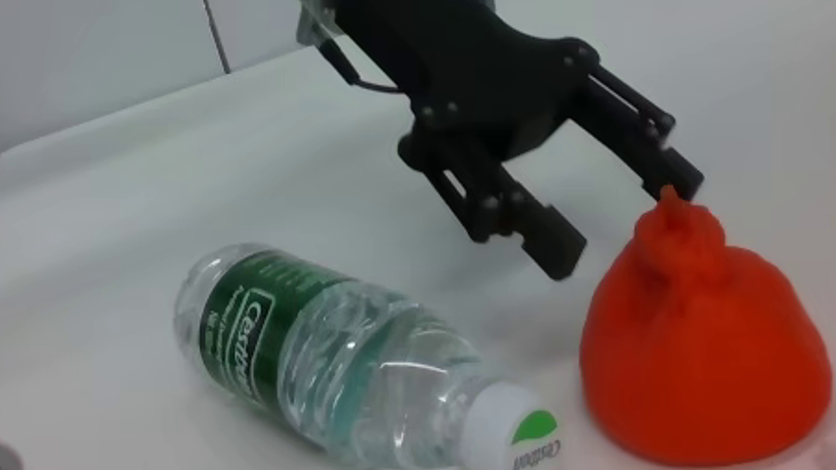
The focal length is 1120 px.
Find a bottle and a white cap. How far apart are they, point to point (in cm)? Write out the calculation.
Bottle: pixel (330, 350), depth: about 39.3 cm
White cap: pixel (511, 443), depth: about 34.7 cm
Offset in the image plane: about 6.0 cm
Depth offset = 39.3 - 34.7 = 4.6 cm
Straight-line distance = sqrt(offset in the image plane^2 + depth offset^2) = sqrt(6.0^2 + 4.6^2) = 7.6 cm
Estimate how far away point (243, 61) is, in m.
0.924
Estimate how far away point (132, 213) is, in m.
0.694
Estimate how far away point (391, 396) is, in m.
0.375
